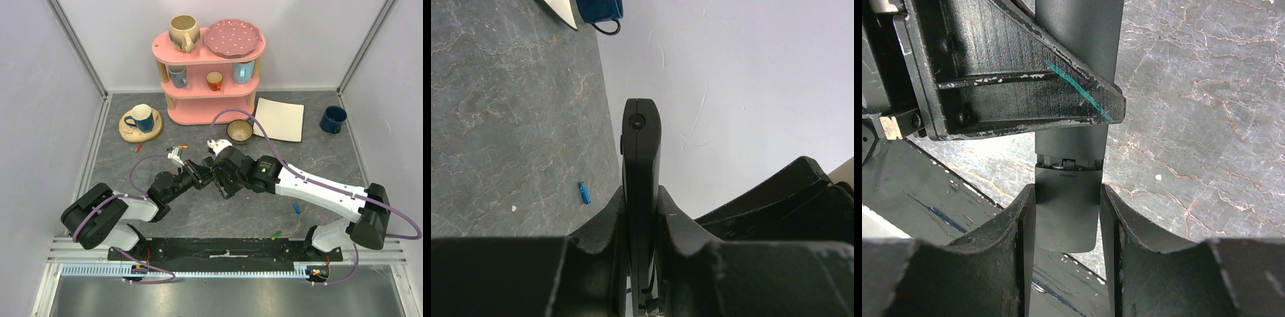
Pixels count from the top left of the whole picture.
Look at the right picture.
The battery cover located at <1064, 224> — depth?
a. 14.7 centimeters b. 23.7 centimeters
a. 14.7 centimeters
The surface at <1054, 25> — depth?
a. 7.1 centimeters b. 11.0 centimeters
b. 11.0 centimeters
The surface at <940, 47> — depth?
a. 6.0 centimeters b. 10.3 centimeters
b. 10.3 centimeters
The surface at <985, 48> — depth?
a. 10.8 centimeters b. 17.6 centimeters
a. 10.8 centimeters
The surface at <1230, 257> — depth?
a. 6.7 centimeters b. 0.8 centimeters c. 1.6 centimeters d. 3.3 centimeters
d. 3.3 centimeters
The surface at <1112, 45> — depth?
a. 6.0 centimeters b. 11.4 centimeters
b. 11.4 centimeters
